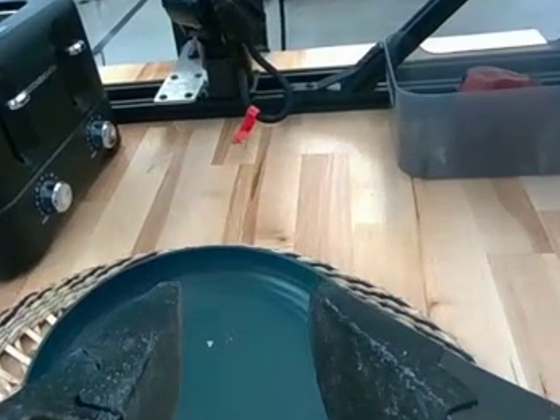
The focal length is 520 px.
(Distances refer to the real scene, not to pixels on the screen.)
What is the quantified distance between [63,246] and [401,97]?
303 mm

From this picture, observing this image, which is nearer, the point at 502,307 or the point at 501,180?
the point at 502,307

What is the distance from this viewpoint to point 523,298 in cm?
35.6

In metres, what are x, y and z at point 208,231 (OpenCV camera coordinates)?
(-0.060, 0.018, 0.432)

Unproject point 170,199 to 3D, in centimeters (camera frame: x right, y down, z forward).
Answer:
(-10.2, -1.0, 47.2)

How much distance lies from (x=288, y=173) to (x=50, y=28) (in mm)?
247

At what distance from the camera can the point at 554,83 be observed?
0.53 metres

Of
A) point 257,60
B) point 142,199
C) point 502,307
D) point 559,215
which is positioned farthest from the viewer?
point 257,60

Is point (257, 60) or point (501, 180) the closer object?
point (501, 180)

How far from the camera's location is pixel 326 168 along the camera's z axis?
1.611 feet

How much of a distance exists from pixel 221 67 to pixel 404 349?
0.53 m

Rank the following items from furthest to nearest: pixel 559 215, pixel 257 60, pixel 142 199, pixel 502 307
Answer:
pixel 257 60, pixel 142 199, pixel 559 215, pixel 502 307

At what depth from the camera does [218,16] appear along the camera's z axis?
520 millimetres

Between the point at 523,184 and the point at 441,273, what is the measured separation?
0.13 m

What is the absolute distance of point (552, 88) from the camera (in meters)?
0.40

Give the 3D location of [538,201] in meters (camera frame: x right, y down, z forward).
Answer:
(0.194, -0.007, 0.432)

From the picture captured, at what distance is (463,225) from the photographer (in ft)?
1.36

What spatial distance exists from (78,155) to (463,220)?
0.33m

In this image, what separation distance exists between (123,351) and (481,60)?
1.714 ft

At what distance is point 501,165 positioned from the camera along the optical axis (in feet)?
1.48

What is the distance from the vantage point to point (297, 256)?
39.2cm

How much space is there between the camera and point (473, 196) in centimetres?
44.3
